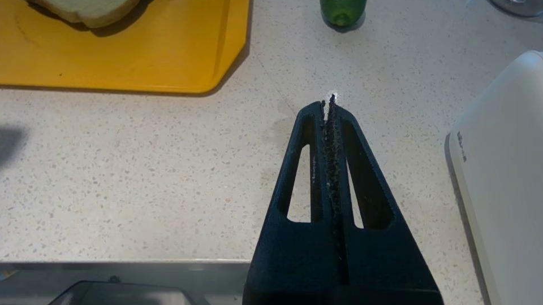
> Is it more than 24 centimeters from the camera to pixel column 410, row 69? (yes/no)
Yes
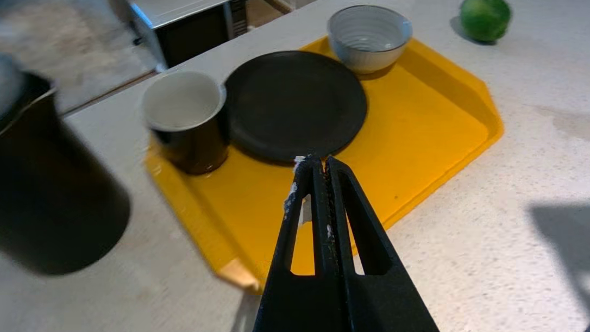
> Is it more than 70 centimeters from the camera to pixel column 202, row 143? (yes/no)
No
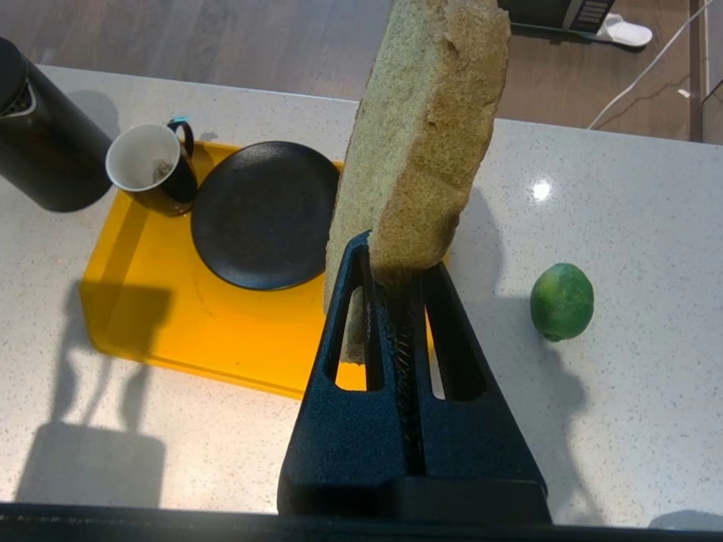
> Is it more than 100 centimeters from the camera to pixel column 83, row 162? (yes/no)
No
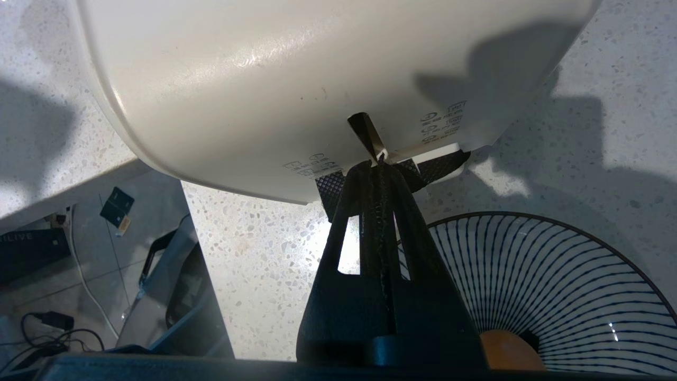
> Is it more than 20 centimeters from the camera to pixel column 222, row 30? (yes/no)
No
